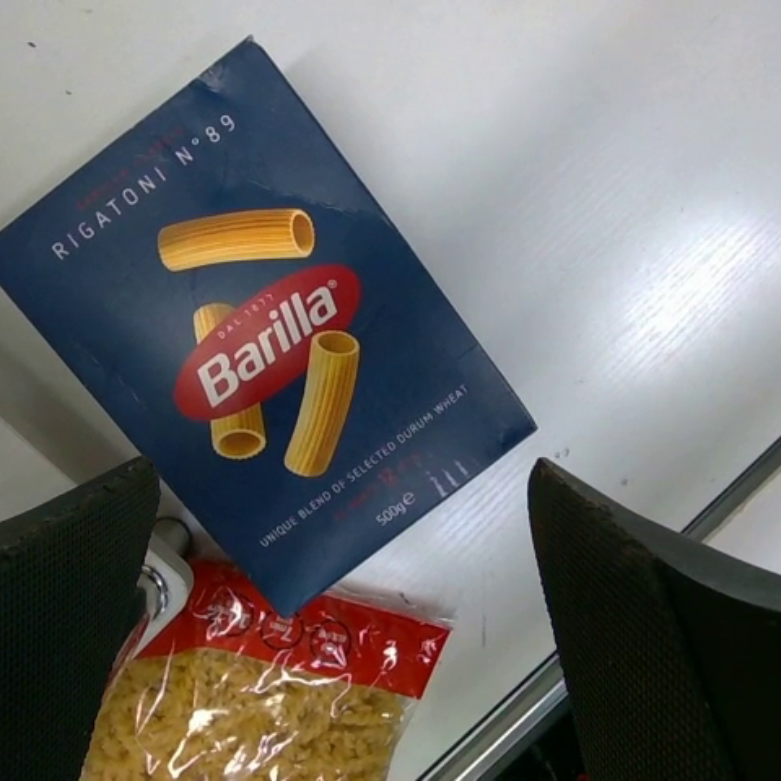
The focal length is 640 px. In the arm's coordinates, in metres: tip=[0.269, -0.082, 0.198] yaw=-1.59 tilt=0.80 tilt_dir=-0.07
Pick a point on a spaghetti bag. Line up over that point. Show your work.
Spaghetti bag: at (243, 692)
Going straight down, the gripper lands at: (335, 413)
Gap right in the picture ≈ -0.046 m
Gap up in the picture ≈ -0.148 m
Picture right, in the arm's axes = (cos(yaw), sin(yaw)) = (cos(-1.59), sin(-1.59)) = (-0.019, -1.000)
Picture up, in the arm's axes = (-sin(yaw), cos(yaw)) = (1.000, -0.019)
Move = gap right × picture right + gap up × picture up = -0.046 × (-0.019, -1.000) + (-0.148) × (1.000, -0.019) = (-0.147, 0.049) m
Goal = tip + move = (0.269, -0.082) + (-0.147, 0.049) = (0.122, -0.033) m
Length of the move = √((-0.147)² + 0.049²) = 0.155 m
Already lined up (within 0.02 m)? 0.155 ≥ 0.02, so no
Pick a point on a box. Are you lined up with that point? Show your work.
Box: at (213, 272)
Going straight down, the gripper lands at: (335, 413)
Gap right in the picture ≈ -0.048 m
Gap up in the picture ≈ 0.055 m
Picture right, in the arm's axes = (cos(yaw), sin(yaw)) = (cos(-1.59), sin(-1.59)) = (-0.019, -1.000)
Picture up, in the arm's axes = (-sin(yaw), cos(yaw)) = (1.000, -0.019)
Move = gap right × picture right + gap up × picture up = -0.048 × (-0.019, -1.000) + 0.055 × (1.000, -0.019) = (0.056, 0.047) m
Goal = tip + move = (0.269, -0.082) + (0.056, 0.047) = (0.325, -0.035) m
Length of the move = √(0.056² + 0.047²) = 0.073 m
Lined up (within 0.02 m)? 0.073 ≥ 0.02, so no
